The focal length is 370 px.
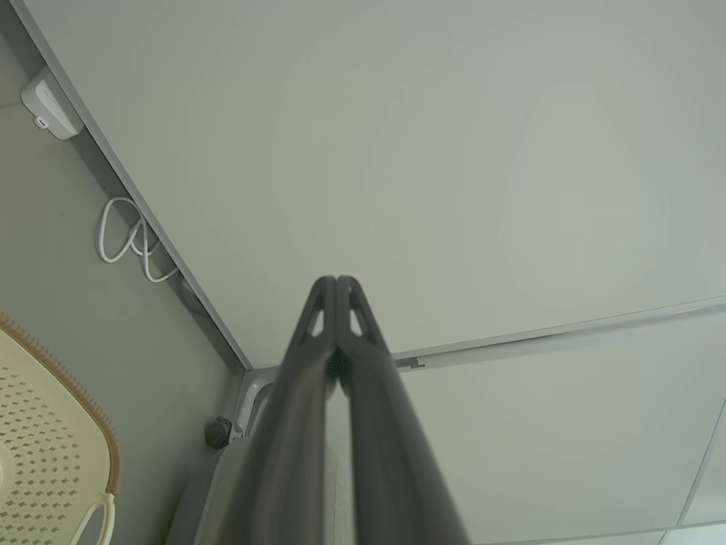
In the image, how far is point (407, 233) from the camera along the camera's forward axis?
71.6cm

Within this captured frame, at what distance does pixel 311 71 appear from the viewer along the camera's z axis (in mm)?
546

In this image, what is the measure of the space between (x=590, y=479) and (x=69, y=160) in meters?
1.597

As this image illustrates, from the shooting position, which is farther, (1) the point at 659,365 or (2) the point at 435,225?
(1) the point at 659,365

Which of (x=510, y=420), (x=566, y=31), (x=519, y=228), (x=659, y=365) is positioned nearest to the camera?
(x=566, y=31)

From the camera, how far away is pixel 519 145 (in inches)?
24.16

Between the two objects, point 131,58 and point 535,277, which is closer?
point 131,58

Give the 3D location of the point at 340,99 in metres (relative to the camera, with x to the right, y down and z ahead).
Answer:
(-0.035, -0.273, 0.571)

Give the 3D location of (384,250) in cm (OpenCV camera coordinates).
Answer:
(4.3, -4.4, 73.9)

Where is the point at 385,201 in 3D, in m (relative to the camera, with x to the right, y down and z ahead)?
(0.040, -0.130, 0.675)

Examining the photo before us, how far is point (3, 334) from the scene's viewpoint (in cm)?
33.7

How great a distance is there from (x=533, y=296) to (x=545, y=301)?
0.104 feet

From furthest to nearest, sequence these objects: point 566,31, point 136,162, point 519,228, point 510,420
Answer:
point 510,420 → point 519,228 → point 136,162 → point 566,31

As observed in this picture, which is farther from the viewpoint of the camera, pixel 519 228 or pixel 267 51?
pixel 519 228

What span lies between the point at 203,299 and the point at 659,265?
0.951 m

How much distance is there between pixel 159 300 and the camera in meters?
0.773

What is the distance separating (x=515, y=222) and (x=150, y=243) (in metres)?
0.745

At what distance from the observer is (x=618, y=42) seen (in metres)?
0.523

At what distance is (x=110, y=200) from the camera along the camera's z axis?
686mm

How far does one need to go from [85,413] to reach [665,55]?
0.912 metres

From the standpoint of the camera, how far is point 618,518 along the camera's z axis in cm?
132.8

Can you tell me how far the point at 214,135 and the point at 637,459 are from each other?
1405 mm

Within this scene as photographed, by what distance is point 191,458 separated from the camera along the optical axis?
0.772 meters
